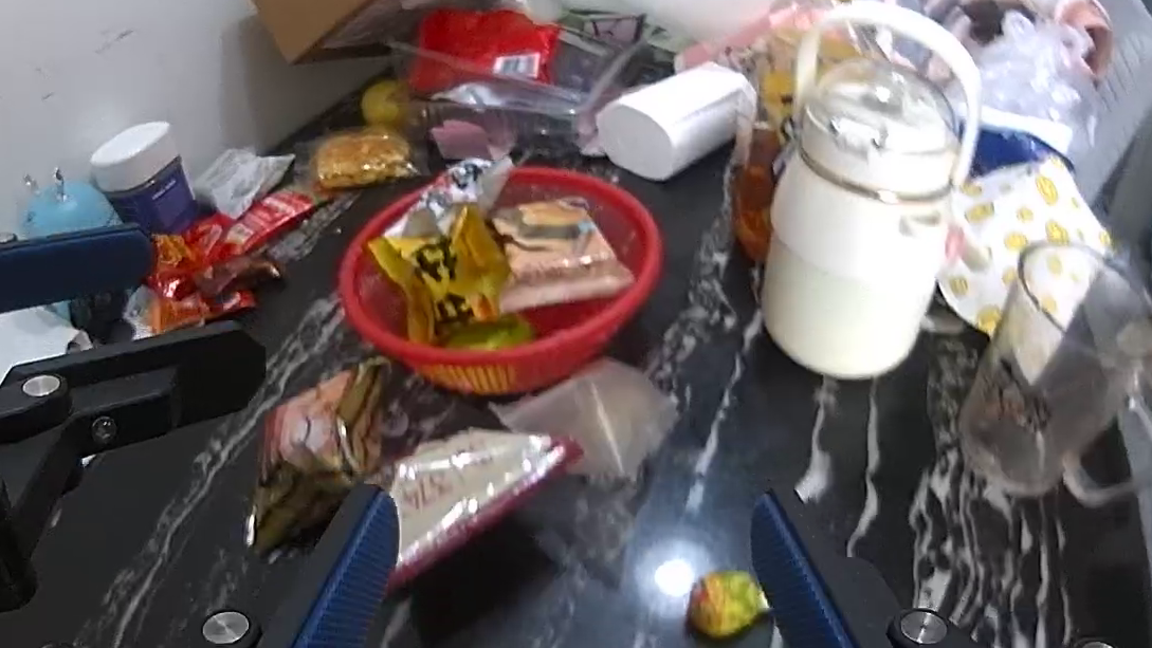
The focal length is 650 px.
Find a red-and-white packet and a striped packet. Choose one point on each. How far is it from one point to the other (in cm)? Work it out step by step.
Red-and-white packet: pixel (473, 480), depth ~ 24.0 cm
Striped packet: pixel (320, 448), depth ~ 25.3 cm
Difference in the image plane ~ 6.8 cm
Depth difference = 25.3 - 24.0 = 1.3 cm
Distance = sqrt(difference in the image plane**2 + depth difference**2) = sqrt(6.8**2 + 1.3**2) = 6.9 cm
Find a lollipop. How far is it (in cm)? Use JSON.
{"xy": [727, 602], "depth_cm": 23.3}
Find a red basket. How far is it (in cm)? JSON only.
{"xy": [642, 279], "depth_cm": 32.6}
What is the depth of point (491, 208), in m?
0.393
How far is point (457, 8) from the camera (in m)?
0.594
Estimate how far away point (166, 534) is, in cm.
28.3
